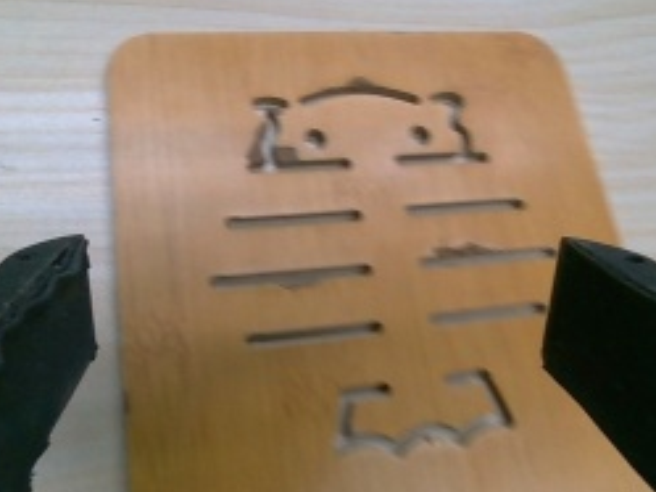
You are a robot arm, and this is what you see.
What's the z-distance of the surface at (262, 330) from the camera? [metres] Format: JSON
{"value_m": 0.141}

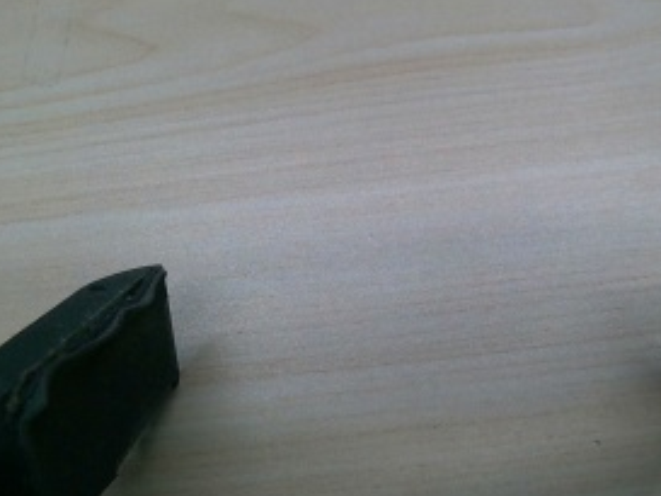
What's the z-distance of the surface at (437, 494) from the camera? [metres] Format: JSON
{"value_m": 0.085}

